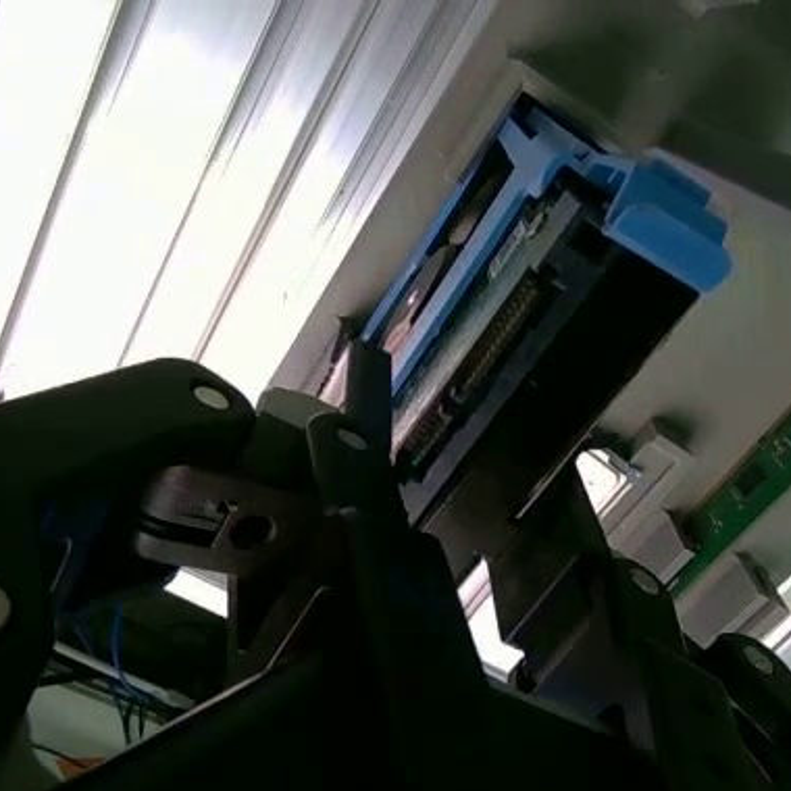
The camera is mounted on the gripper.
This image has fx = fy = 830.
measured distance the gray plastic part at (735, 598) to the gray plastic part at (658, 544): 4 cm.
